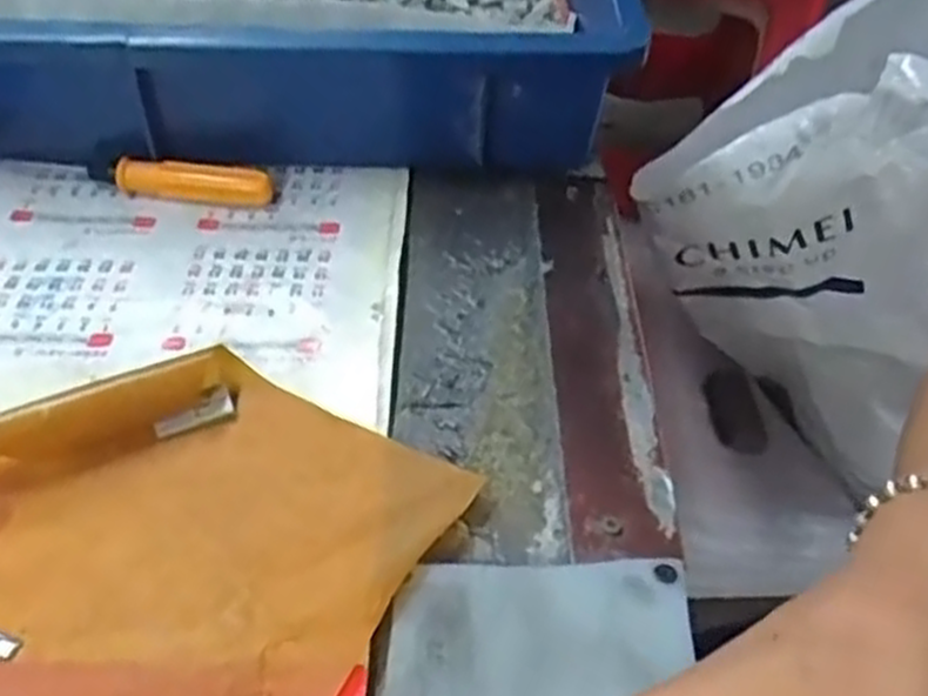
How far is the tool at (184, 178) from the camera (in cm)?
42.1
